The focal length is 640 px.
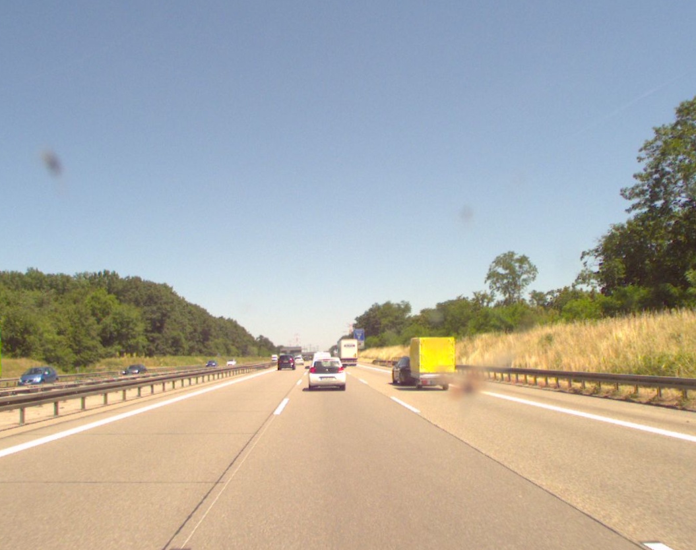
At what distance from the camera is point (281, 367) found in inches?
2682

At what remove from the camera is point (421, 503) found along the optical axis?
20.7 ft

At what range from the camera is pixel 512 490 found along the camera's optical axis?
697 cm

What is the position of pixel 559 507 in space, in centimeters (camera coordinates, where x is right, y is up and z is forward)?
(206, -226, 619)

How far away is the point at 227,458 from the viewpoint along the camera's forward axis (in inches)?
369

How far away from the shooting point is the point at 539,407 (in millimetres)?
18118

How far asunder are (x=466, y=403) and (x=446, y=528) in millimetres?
14756

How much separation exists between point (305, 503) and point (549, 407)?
1312 cm

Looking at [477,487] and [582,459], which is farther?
[582,459]

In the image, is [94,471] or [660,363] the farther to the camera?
[660,363]

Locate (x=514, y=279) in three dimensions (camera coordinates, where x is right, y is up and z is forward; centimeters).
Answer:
(1923, -91, 7674)

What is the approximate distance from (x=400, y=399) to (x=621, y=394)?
7274mm

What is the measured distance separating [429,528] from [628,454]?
5361mm

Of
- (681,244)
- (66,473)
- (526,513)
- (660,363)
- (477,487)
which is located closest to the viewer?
(526,513)

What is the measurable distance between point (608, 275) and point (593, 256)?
298 cm

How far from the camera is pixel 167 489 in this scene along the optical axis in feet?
23.2

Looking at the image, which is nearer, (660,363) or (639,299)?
(660,363)

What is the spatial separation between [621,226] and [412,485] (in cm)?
4373

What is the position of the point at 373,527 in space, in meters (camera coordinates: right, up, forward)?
(0.21, -2.22, 5.50)

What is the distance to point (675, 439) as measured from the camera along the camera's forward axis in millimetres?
11174

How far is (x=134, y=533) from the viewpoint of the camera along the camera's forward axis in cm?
533

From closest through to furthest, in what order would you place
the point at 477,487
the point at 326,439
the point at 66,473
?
the point at 477,487 < the point at 66,473 < the point at 326,439

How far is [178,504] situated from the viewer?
6355 mm
